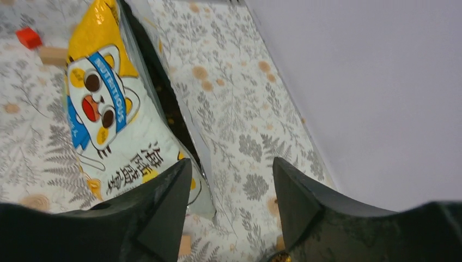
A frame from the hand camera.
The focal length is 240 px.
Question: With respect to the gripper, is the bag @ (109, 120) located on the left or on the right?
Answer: Left.

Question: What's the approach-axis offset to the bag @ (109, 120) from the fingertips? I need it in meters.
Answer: About 0.10 m.

